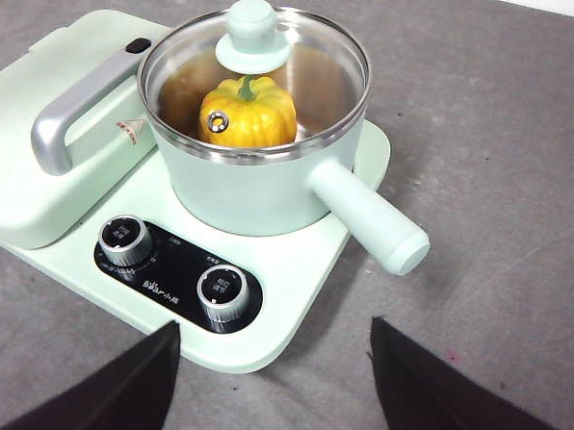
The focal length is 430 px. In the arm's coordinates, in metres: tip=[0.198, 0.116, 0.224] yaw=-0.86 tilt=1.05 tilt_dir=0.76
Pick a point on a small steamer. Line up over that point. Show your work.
Small steamer: at (265, 188)
Where the gripper would land: below the picture
Error right in the picture ≈ -0.013 m
Error up in the picture ≈ 0.142 m
Picture right, in the arm's axes = (cos(yaw), sin(yaw)) = (cos(-0.86), sin(-0.86)) = (0.652, -0.758)
Picture up, in the arm's axes = (-sin(yaw), cos(yaw)) = (0.758, 0.652)
Move = error right * picture right + error up * picture up = -0.013 * (0.652, -0.758) + 0.142 * (0.758, 0.652) = (0.099, 0.102) m
New position = tip + move = (0.198, 0.116) + (0.099, 0.102) = (0.297, 0.218) m
Length of the move = sqrt(0.099^2 + 0.102^2) = 0.142 m
Lined up already (within 0.02 m)? 0.142 >= 0.02, so no
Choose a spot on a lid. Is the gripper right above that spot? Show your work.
Lid: at (251, 57)
Where the gripper would land: below the picture
Error right in the picture ≈ -0.018 m
Error up in the picture ≈ 0.201 m
Picture right, in the arm's axes = (cos(yaw), sin(yaw)) = (cos(-0.86), sin(-0.86)) = (0.652, -0.758)
Picture up, in the arm's axes = (-sin(yaw), cos(yaw)) = (0.758, 0.652)
Move = error right * picture right + error up * picture up = -0.018 * (0.652, -0.758) + 0.201 * (0.758, 0.652) = (0.141, 0.145) m
New position = tip + move = (0.198, 0.116) + (0.141, 0.145) = (0.339, 0.261) m
Length of the move = sqrt(0.141^2 + 0.145^2) = 0.202 m
Lined up (within 0.02 m)? 0.202 >= 0.02, so no
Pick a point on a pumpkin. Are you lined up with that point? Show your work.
Pumpkin: at (247, 113)
Where the gripper would land: below the picture
Error right in the picture ≈ -0.029 m
Error up in the picture ≈ 0.223 m
Picture right, in the arm's axes = (cos(yaw), sin(yaw)) = (cos(-0.86), sin(-0.86)) = (0.652, -0.758)
Picture up, in the arm's axes = (-sin(yaw), cos(yaw)) = (0.758, 0.652)
Move = error right * picture right + error up * picture up = -0.029 * (0.652, -0.758) + 0.223 * (0.758, 0.652) = (0.150, 0.167) m
New position = tip + move = (0.198, 0.116) + (0.150, 0.167) = (0.348, 0.283) m
Length of the move = sqrt(0.150^2 + 0.167^2) = 0.224 m
Lined up (within 0.02 m)? 0.224 >= 0.02, so no
